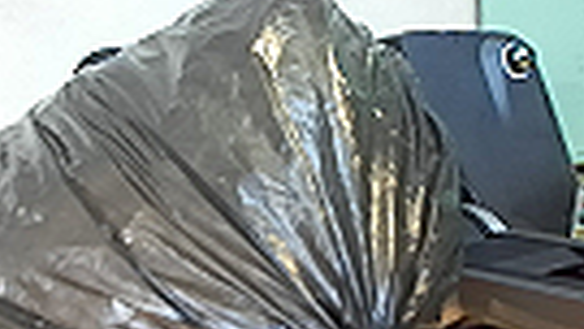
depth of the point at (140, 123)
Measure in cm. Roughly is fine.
16
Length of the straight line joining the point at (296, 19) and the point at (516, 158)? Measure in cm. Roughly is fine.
52
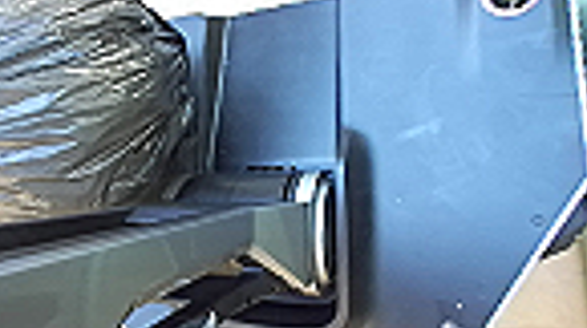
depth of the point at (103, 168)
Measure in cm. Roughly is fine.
30
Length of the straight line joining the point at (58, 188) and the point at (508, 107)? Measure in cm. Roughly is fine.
42
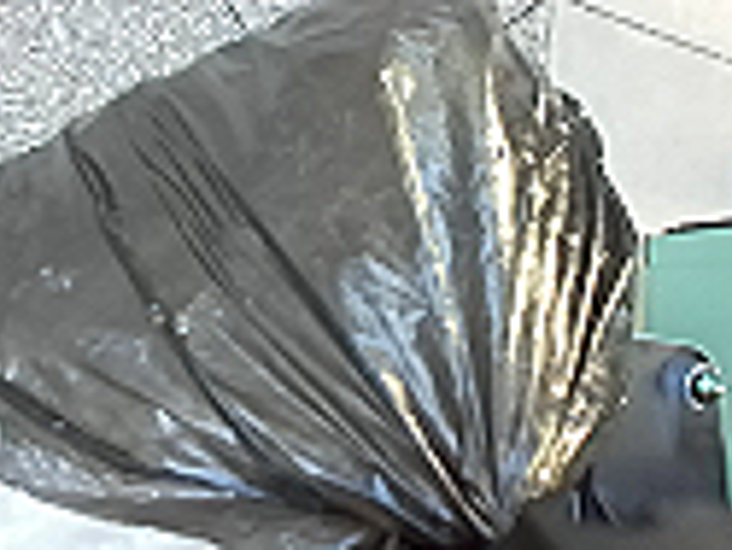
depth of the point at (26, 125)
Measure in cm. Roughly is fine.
72
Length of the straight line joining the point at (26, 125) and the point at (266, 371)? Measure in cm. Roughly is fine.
77
